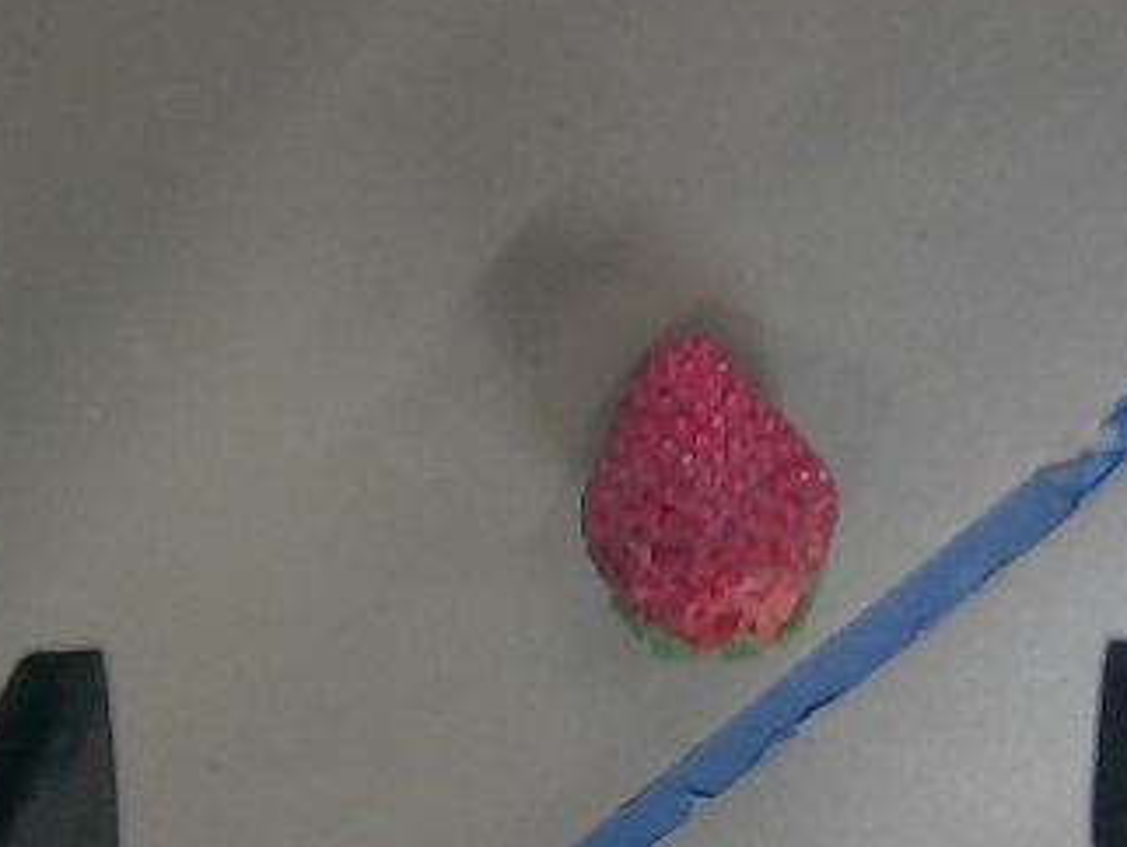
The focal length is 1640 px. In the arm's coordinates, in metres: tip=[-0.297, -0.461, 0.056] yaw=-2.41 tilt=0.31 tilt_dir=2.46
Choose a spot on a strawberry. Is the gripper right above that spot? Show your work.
Strawberry: pixel (712, 509)
Where the gripper would land: (552, 356)
Gap right in the image ≈ 0.017 m
Gap up in the image ≈ -0.007 m
Image right, in the arm's axes = (cos(yaw), sin(yaw)) = (cos(-2.41), sin(-2.41)) = (-0.744, -0.668)
Image up, in the arm's axes = (-sin(yaw), cos(yaw)) = (0.668, -0.744)
Move = gap right · image right + gap up · image up = 0.017 · (-0.744, -0.668) + (-0.007) · (0.668, -0.744) = (-0.017, -0.006) m
New position = tip + move = (-0.297, -0.461) + (-0.017, -0.006) = (-0.314, -0.467) m
Distance to move = √((-0.017)² + (-0.006)²) = 0.018 m
Lined up (within 0.02 m)? 0.018 < 0.02, so yes
